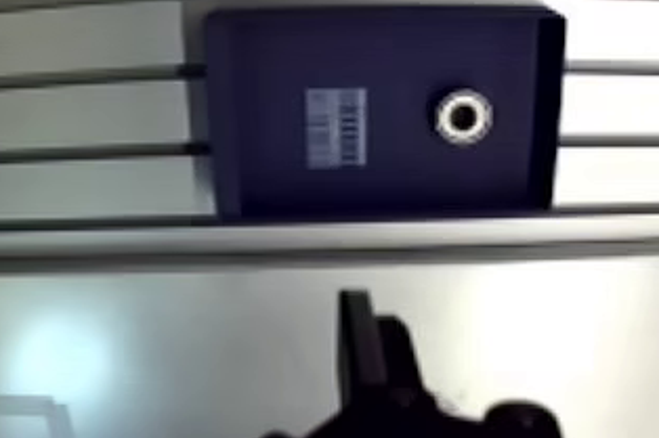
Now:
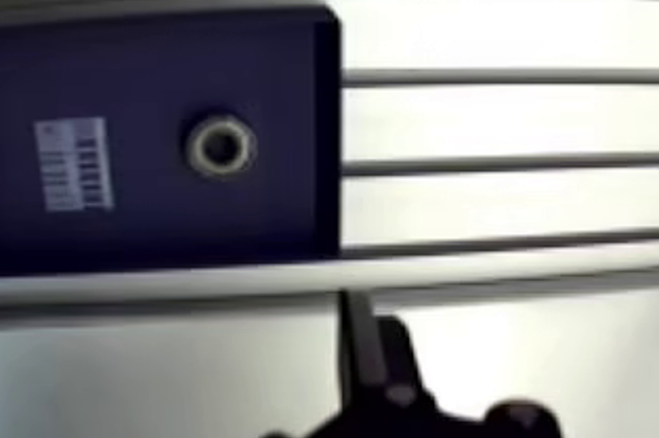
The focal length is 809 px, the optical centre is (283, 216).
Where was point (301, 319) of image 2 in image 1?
[506, 266]
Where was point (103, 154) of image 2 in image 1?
[362, 119]
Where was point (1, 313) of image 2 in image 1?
[254, 257]
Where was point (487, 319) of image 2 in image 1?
[651, 270]
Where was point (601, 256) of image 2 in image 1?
out of view
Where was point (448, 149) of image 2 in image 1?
[629, 127]
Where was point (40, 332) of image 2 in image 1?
[286, 274]
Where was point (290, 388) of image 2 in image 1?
[491, 327]
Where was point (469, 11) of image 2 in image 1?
[650, 16]
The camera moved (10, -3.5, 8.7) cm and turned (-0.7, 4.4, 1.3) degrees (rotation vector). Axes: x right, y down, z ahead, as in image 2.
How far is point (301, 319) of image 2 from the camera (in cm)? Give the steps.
Same point in image 1: (506, 266)
Lens distortion: too large to triangulate
Estimated depth ≈ 45.5 cm
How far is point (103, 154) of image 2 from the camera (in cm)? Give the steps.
Same point in image 1: (362, 119)
Lens distortion: small
With the camera's turn undone = (362, 119) rotated by (0.7, -4.4, -1.3) degrees = (297, 108)
Parallax in x = 297 − 103 = 194 px
Pixels from centre = 297 − 283 = 14 px
Depth = (focal length × move right − pixels from centre × move ahead) ÷ parallax = (809 × 10 − 14 × 8.7) ÷ 194 = (8090 − 121.8) ÷ 194 = 7968.2 ÷ 194 = 41.1 cm
